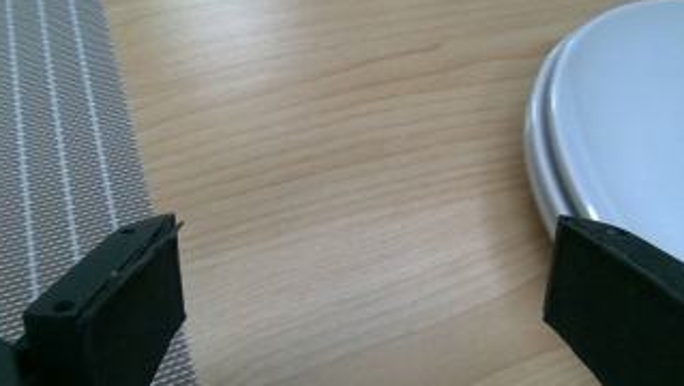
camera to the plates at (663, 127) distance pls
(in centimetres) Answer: 19.1 cm.
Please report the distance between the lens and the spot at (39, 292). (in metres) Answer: 0.130 m.
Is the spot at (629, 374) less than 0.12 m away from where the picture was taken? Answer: Yep.
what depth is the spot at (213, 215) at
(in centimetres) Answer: 15.4 cm.
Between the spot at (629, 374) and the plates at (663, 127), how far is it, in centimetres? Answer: 15.1 cm.
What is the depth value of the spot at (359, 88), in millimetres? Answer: 199 mm.
